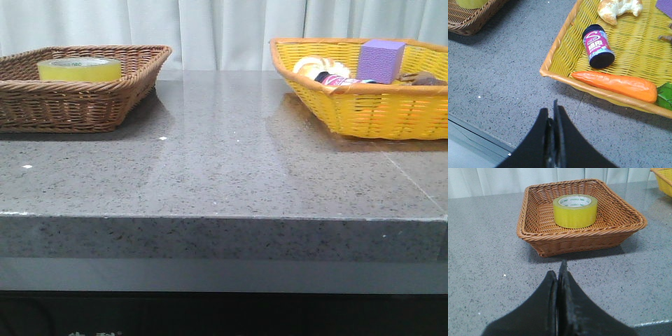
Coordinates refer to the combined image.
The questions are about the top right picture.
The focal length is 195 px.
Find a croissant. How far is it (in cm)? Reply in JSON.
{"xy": [618, 2], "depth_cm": 43.8}
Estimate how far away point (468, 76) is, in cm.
40.1
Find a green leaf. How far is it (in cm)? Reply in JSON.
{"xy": [669, 96], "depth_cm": 30.3}
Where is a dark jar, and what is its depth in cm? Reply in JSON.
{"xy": [598, 45], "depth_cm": 35.8}
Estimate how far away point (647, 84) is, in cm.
31.2
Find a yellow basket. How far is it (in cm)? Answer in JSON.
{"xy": [558, 54], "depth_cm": 35.2}
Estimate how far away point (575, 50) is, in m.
0.394
